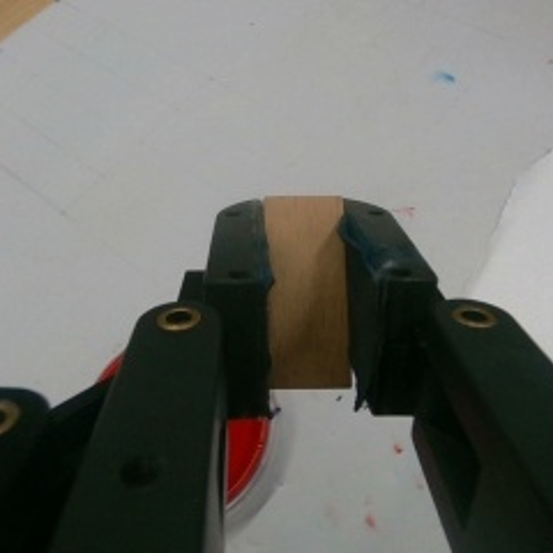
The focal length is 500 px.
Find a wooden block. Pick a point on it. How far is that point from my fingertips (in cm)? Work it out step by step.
Where the fingertips would meet: pixel (296, 255), depth ≈ 10.8 cm
Wooden block: pixel (305, 298), depth ≈ 10.0 cm
Ahead = object depth − fingertip depth = 10.0 − 10.8 = -0.8 cm
Right of the fingertips ≈ 0.1 cm
Down from the fingertips ≈ 0.9 cm
Straight-line distance = √(ahead² + right² + down²) = √((-0.8)² + 0.1² + 0.9²) = 1.2 cm
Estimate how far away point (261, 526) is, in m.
0.191
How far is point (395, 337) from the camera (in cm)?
8.4
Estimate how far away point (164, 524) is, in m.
0.046
